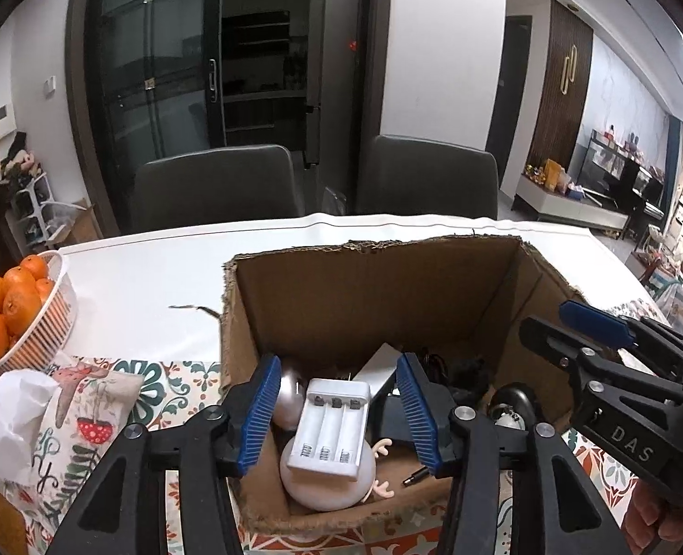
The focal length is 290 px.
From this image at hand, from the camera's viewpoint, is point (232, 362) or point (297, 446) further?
point (297, 446)

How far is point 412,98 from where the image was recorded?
3.516 feet

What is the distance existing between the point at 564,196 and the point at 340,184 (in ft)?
6.828

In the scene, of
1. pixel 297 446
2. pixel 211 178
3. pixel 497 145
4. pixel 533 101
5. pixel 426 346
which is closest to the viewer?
pixel 297 446

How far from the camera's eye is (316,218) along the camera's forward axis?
19.59 inches

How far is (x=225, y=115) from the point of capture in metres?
2.518

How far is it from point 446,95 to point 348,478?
1.431 meters

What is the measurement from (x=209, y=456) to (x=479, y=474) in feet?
0.220

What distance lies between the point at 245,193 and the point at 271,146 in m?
0.107

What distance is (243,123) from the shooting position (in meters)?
2.627

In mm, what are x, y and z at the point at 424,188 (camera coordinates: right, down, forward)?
(208, -224, 668)

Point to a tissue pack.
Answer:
(13, 417)

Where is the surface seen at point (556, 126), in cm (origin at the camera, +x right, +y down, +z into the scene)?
(205.2, -145.9, 184.0)

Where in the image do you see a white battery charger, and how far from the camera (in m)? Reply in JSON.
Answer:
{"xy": [330, 438], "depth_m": 0.172}

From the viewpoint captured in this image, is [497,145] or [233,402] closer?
[233,402]

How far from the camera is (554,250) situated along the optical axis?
0.488 m

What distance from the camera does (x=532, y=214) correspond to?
7.021 feet

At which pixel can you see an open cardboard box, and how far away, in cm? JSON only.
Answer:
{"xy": [369, 292], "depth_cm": 20.3}

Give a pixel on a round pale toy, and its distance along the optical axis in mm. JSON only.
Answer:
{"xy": [328, 486], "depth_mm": 154}

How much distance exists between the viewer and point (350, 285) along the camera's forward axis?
0.636 feet

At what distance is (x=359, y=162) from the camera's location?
1.419 m
